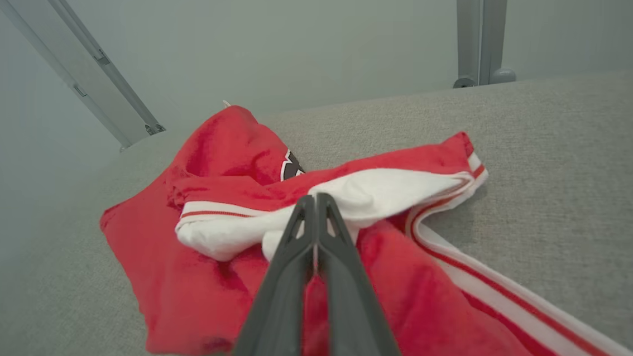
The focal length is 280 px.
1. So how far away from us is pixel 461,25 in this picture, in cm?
Around 49.1 cm.
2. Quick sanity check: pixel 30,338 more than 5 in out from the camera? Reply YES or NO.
YES.
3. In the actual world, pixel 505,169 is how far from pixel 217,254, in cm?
Around 18.4 cm.
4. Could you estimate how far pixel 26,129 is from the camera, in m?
Around 0.668 m.
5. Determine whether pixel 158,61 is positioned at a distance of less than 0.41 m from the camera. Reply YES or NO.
NO.
